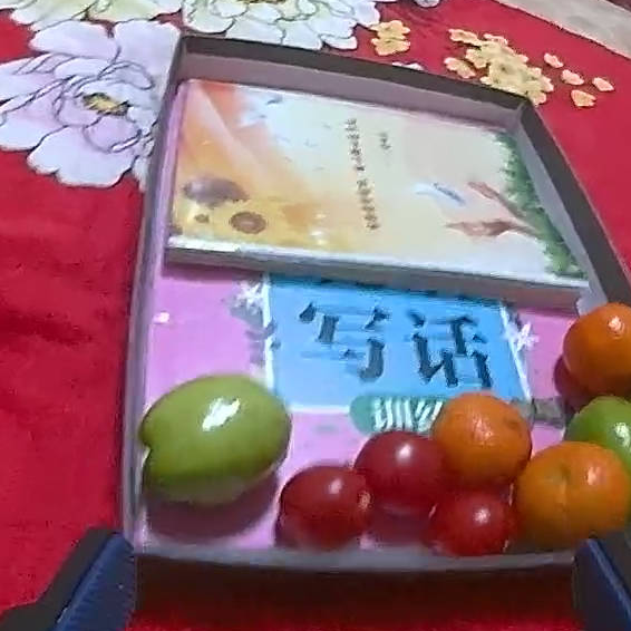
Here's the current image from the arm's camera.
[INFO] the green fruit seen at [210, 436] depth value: 20.4 cm
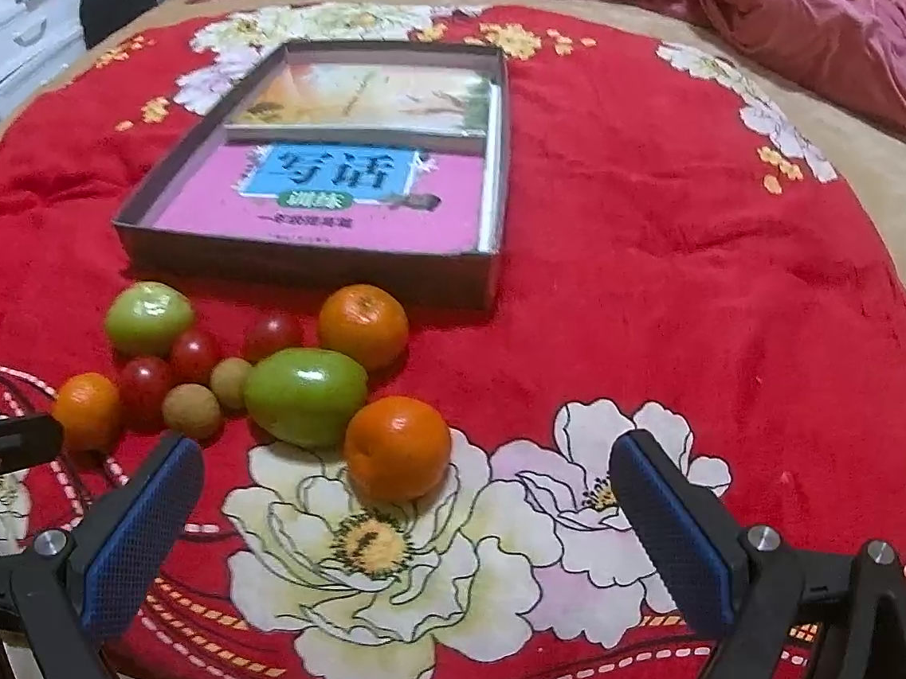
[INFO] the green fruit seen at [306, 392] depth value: 19.3 cm
